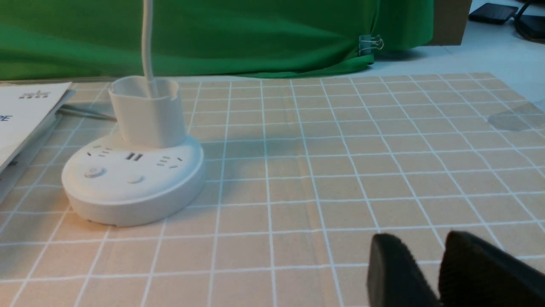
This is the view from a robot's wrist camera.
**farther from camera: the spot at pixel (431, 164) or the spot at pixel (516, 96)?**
spot at pixel (516, 96)

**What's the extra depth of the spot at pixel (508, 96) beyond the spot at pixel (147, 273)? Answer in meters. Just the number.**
0.261

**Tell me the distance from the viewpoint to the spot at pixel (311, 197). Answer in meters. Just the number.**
0.382

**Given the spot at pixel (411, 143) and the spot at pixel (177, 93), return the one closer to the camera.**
spot at pixel (177, 93)

